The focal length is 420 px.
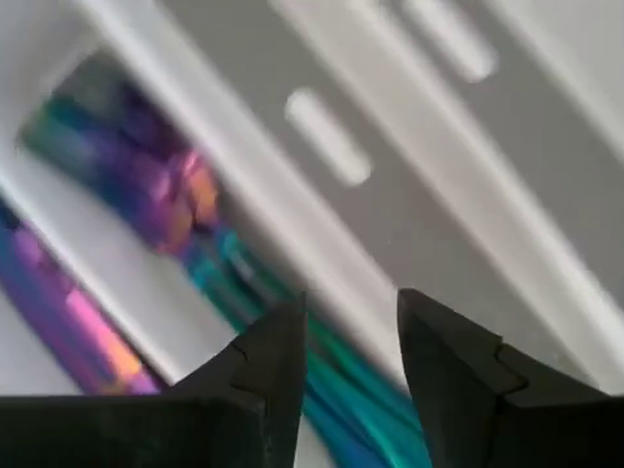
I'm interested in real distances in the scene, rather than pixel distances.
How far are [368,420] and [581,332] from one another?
8.8cm

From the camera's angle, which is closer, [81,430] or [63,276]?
[81,430]

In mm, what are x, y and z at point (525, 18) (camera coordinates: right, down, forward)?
(77, -78, 152)

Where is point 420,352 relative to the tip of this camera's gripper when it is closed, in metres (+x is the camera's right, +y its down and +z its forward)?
(0.013, 0.005, -0.022)

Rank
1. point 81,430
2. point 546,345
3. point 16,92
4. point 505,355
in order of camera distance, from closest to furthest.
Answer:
point 81,430 → point 505,355 → point 16,92 → point 546,345

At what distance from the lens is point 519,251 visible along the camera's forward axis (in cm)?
15.9

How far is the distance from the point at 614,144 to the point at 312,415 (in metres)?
0.150

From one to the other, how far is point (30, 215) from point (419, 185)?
5.32 inches

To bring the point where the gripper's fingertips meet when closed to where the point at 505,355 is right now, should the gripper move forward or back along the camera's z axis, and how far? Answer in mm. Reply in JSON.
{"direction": "back", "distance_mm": 38}

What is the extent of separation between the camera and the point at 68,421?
0.035 metres

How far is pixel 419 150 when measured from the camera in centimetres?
16.0

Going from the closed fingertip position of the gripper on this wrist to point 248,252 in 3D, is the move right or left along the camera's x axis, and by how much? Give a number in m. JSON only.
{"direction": "left", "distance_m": 0.035}

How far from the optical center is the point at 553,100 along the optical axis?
0.503ft

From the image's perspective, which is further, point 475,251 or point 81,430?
point 475,251

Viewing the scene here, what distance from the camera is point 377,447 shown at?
6.22 inches

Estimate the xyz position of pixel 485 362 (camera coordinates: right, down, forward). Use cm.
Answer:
(2.8, 2.1, 6.8)

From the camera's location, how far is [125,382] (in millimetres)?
169

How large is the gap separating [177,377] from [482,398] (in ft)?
0.359

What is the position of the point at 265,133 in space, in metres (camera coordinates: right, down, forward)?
(-0.018, -0.039, 0.165)

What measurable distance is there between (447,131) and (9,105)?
153 millimetres

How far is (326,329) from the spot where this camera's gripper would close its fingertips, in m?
0.061

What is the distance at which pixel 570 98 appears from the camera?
0.153m

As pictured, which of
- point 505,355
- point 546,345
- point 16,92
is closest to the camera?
point 505,355

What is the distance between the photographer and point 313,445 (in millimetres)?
155

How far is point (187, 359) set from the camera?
0.495 feet

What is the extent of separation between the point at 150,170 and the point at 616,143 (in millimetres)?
169

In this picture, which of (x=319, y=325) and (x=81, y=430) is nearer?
(x=81, y=430)
